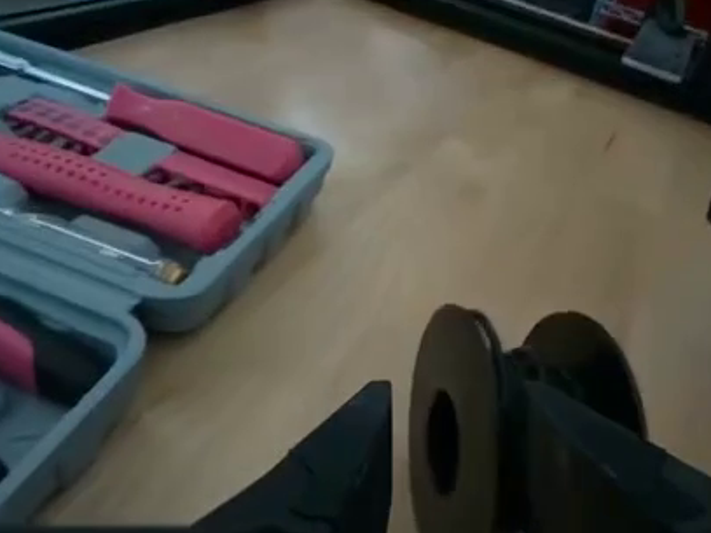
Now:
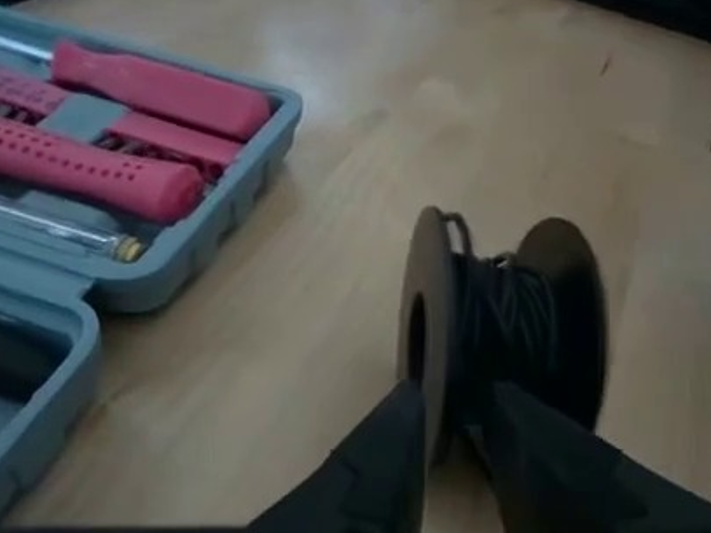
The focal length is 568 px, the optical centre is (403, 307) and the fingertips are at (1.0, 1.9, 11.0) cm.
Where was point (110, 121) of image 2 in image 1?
[158, 158]
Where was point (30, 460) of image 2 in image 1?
[74, 460]
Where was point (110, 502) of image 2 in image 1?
[139, 506]
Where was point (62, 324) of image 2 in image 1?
[109, 335]
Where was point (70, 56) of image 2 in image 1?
[127, 99]
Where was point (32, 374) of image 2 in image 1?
[79, 380]
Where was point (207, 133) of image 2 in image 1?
[245, 175]
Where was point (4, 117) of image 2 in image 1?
[62, 148]
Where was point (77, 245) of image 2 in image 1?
[126, 266]
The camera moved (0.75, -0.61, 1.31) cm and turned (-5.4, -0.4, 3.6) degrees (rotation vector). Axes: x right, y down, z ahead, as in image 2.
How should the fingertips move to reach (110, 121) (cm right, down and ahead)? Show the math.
In image 1: (158, 158)
Lens distortion: small
With the camera's turn undone = (158, 158) rotated by (5.4, 0.4, -3.6) degrees = (145, 116)
Shift in x = 145 − 110 = 35 px
Pixels from centre = 145 − 403 = -258 px
Depth = (focal length × move right − pixels from centre × move ahead) / shift = (568 × 0.75 − (-258) × 1.31) / 35 = (426 − (-337.98)) / 35 = 763.98 / 35 = 21.8 cm
Right of the camera ≈ -11.4 cm
Down from the camera ≈ -7.2 cm
Offset = (right, down, depth) − fingertips = (-11.4, -7.2, 21.8) − (1.0, 1.9, 11.0) = (-12.4, -9.1, 10.8) cm
Would the fingertips close on that exact spot? no
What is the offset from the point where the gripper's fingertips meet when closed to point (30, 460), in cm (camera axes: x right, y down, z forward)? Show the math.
In image 1: (74, 460)
Lens distortion: small
With the camera's turn undone = (74, 460) rotated by (5.4, 0.4, -3.6) degrees = (95, 423)
Shift in x = 95 − 30 = 65 px
Pixels from centre = 95 − 403 = -308 px
Depth = (focal length × move right − pixels from centre × move ahead) / shift = (568 × 0.75 − (-308) × 1.31) / 65 = (426 − (-403.48)) / 65 = 829.48 / 65 = 12.8 cm
Right of the camera = (x − centre x) × depth / focal length = (30 − 403) × 12.8 / 568 = -8.4 cm
Down from the camera = (y − centre y) × depth / focal length = (460 − 307) × 12.8 / 568 = 3.4 cm
Offset = (right, down, depth) − fingertips = (-8.4, 3.4, 12.8) − (1.0, 1.9, 11.0) = (-9.4, 1.5, 1.8) cm
Would the fingertips close on that exact spot? no
